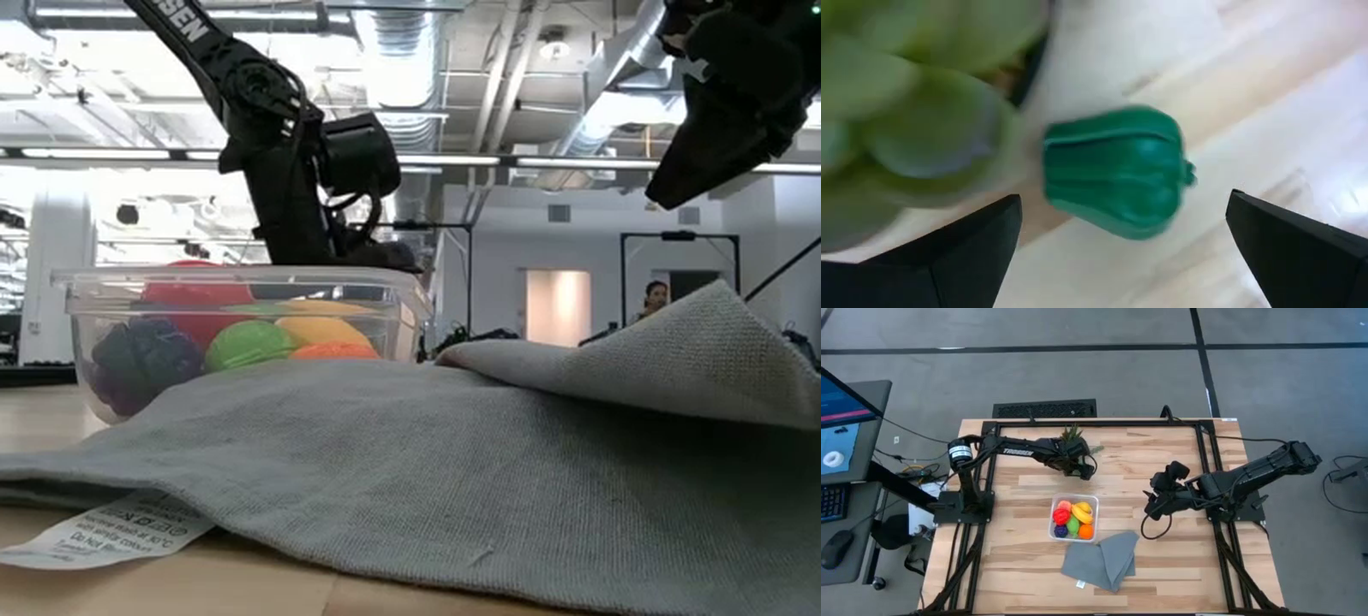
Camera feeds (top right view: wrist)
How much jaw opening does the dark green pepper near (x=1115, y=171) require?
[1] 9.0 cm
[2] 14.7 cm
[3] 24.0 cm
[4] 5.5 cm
4
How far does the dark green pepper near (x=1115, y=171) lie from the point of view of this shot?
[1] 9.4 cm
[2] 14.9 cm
1
